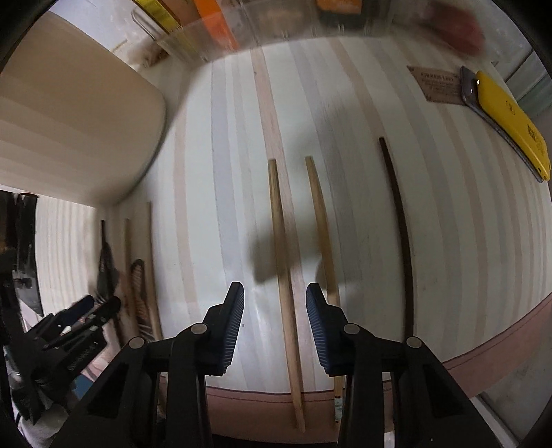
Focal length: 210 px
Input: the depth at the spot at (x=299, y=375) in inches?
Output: roughly 5.6 inches
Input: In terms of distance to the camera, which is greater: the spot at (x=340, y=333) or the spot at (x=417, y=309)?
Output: the spot at (x=417, y=309)
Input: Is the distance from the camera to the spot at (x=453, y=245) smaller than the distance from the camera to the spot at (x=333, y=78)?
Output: yes
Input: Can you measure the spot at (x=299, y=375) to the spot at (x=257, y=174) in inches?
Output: roughly 6.3 inches
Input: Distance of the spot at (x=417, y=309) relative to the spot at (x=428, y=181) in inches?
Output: roughly 3.8 inches
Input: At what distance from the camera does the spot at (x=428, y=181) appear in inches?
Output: roughly 4.9 inches
